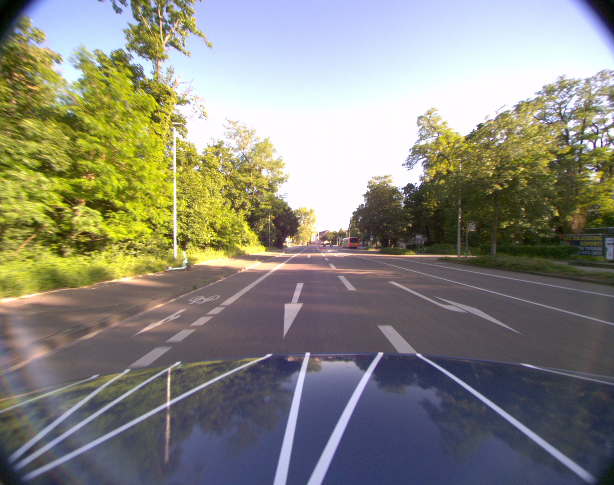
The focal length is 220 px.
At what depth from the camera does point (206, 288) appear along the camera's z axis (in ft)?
27.9

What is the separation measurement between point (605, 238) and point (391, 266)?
23.2 metres

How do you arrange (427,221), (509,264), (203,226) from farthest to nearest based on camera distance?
(427,221), (203,226), (509,264)

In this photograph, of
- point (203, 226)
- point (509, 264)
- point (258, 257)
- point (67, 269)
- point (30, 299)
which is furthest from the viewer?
point (258, 257)

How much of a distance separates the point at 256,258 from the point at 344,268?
410 inches

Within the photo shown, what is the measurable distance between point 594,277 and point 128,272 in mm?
21097

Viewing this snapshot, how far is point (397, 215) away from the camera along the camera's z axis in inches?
1404

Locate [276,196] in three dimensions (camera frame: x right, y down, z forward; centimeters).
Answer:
(-542, -842, 3723)

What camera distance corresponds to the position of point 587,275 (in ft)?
33.5

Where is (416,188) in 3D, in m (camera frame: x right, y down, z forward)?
(19.79, -10.31, 39.46)

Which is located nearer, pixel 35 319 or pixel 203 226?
pixel 35 319

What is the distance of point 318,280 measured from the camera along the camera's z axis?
376 inches

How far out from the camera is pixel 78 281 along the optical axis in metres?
7.23

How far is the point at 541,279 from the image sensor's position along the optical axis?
10614 millimetres

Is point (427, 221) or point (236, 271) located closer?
point (236, 271)

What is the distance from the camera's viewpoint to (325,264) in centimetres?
1627

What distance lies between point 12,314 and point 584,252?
39.5 metres

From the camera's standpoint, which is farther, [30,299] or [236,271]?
[236,271]

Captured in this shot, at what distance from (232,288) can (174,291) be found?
1.89m

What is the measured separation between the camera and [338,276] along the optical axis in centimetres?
1042

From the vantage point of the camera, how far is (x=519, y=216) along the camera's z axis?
1348cm

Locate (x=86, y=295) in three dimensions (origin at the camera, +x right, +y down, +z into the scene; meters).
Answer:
(-6.79, 1.55, 6.60)

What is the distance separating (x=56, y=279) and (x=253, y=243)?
27.4m
